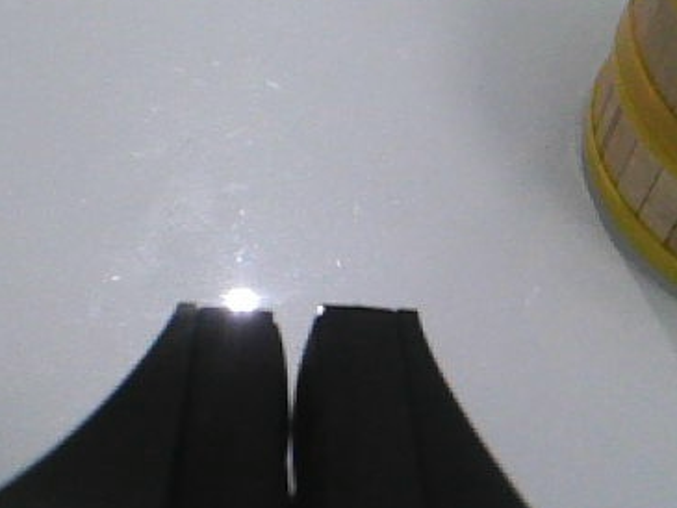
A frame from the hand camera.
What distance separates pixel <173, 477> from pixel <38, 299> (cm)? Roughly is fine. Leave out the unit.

34

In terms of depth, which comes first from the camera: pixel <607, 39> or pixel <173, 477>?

pixel <173, 477>

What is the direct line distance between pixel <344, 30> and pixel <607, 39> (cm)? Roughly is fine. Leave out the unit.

15

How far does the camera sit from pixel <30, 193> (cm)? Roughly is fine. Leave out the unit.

43

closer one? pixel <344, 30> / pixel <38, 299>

pixel <38, 299>

